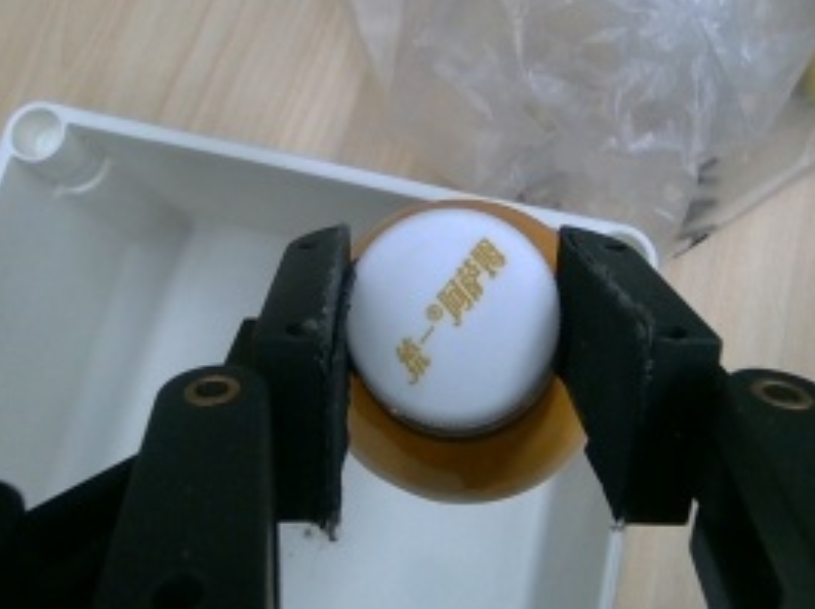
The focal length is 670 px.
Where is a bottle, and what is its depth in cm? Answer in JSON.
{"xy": [462, 419], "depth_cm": 9.2}
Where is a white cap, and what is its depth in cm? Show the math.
Position in the image: (453, 318)
Edges: (437, 433), (469, 211)
Size in pixels = √((469 - 437)² + (433 - 211)²) = 224 px
True size ≈ 3.2 cm
Distance from the camera = focal length · true size / size in pixels = 670 · 3.2 / 224 = 9.6 cm
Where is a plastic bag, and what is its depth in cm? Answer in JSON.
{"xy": [598, 10], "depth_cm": 19.0}
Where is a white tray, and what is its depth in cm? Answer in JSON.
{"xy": [136, 219], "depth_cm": 25.5}
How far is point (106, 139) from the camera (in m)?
0.205
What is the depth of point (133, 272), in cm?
26.8
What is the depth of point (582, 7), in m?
0.189
